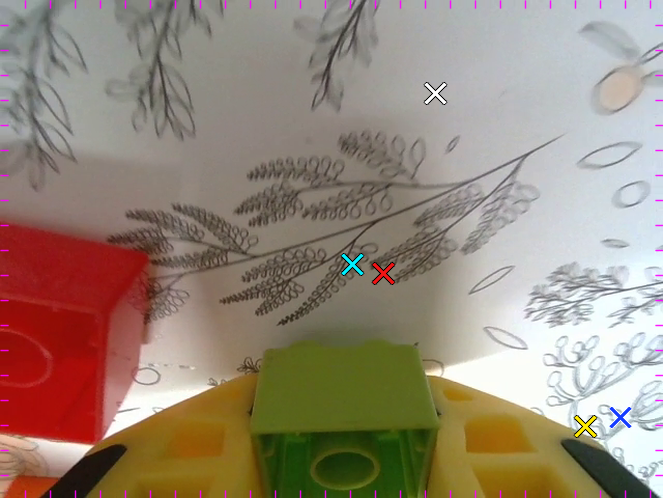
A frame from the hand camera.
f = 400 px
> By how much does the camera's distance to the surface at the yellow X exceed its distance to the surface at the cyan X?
3.0 cm
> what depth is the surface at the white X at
7.2 cm
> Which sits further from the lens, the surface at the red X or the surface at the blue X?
the surface at the blue X
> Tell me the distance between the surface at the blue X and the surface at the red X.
8.8 cm
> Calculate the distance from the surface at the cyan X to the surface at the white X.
3.7 cm
